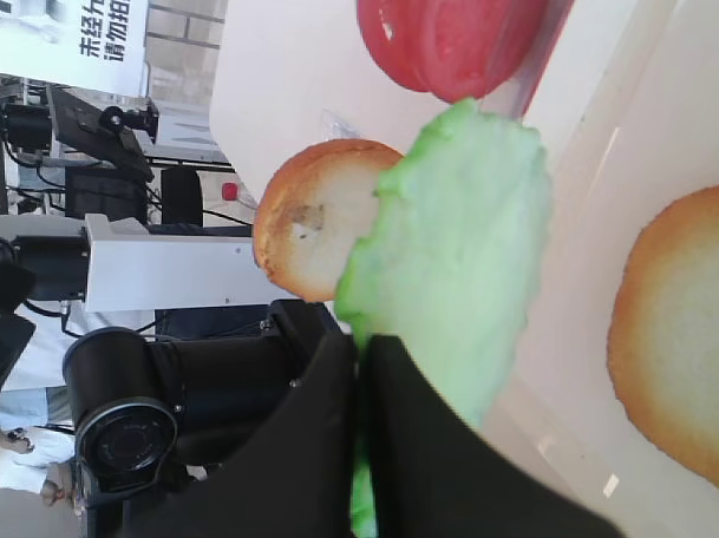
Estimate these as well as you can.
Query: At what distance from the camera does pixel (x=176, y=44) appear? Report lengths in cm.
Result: 265 centimetres
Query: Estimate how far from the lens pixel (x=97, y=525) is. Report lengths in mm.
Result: 440 millimetres
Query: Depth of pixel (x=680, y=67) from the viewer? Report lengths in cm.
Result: 21 centimetres
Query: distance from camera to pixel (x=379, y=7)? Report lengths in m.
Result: 0.23 metres
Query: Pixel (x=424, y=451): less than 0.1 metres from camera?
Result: yes
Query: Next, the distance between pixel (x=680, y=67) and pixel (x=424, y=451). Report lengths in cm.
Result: 20 centimetres
